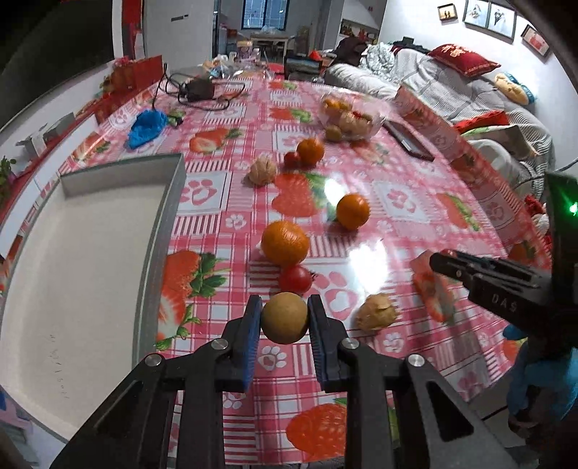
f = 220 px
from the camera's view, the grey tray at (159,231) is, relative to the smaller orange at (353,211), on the left.
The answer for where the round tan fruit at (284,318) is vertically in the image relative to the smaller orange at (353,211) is down.
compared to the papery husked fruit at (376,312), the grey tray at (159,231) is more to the left in this shot.
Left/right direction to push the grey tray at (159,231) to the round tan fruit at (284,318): right.
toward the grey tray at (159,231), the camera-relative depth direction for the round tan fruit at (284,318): farther
